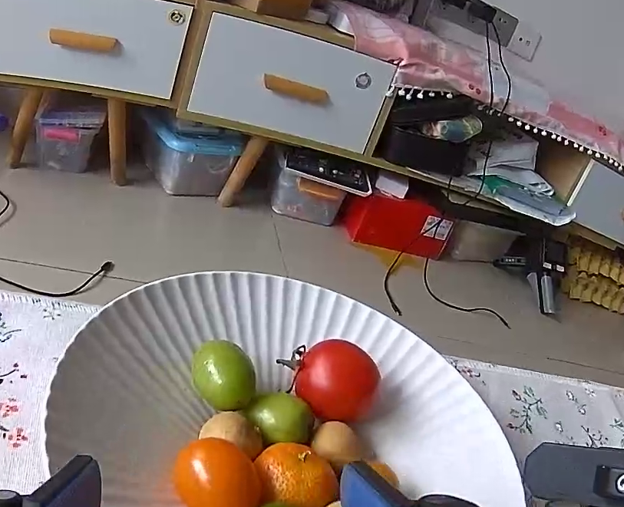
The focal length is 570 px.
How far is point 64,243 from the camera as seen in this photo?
34.63 inches

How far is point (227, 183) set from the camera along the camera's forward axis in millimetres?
1151

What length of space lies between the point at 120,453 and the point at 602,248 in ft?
5.111

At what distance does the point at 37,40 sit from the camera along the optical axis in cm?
86.8

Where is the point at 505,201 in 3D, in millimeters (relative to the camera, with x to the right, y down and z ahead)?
(422, -122, 1196)

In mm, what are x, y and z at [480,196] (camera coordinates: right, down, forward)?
(371, -131, 1222)

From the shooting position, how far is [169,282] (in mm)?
267

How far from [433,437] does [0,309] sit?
230 mm

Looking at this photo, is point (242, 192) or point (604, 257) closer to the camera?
point (242, 192)

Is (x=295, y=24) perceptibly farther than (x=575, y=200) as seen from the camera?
No

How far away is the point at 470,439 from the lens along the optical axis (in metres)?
0.260

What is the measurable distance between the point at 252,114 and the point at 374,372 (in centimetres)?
85.3

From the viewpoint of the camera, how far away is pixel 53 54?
0.890 m

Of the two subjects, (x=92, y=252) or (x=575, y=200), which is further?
(x=575, y=200)

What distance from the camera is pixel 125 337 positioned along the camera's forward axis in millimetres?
235

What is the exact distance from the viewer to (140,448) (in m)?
0.207

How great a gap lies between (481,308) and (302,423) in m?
1.020

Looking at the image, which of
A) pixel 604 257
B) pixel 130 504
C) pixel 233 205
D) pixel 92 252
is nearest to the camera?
pixel 130 504

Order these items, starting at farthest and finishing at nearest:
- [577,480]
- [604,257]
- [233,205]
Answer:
[604,257] → [233,205] → [577,480]

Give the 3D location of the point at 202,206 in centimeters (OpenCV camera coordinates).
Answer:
(-21.8, -9.6, 113.6)

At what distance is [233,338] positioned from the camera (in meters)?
0.275

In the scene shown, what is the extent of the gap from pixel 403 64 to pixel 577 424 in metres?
0.813

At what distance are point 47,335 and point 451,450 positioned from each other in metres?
0.208
